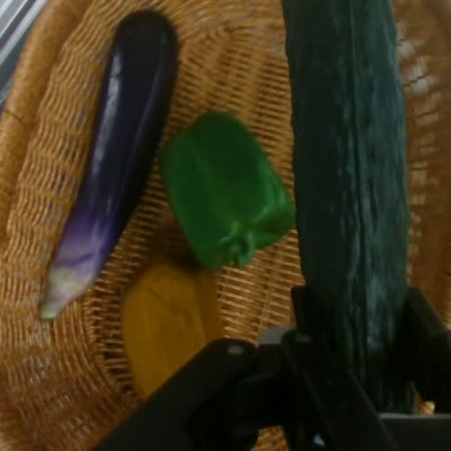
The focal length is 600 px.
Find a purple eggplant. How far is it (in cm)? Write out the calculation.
Location: (113, 151)
Edge pixels: (79, 295), (158, 12)
Size in pixels = √((158 - 79)² + (295 - 12)²) = 294 px
Real size ≈ 18.5 cm
Depth = focal length × real size / size in pixels = 600 × 18.5 / 294 = 37.8 cm
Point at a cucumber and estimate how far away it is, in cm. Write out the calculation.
Location: (347, 171)
Edge pixels: (295, 195), (407, 188)
Size in pixels = √((407 - 295)² + (195 - 188)²) = 112 px
Real size ≈ 2.9 cm
Depth = focal length × real size / size in pixels = 600 × 2.9 / 112 = 15.5 cm
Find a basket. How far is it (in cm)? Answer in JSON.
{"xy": [19, 271], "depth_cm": 35.9}
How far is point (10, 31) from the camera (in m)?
0.407
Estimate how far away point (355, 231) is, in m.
0.151
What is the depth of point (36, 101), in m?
0.361
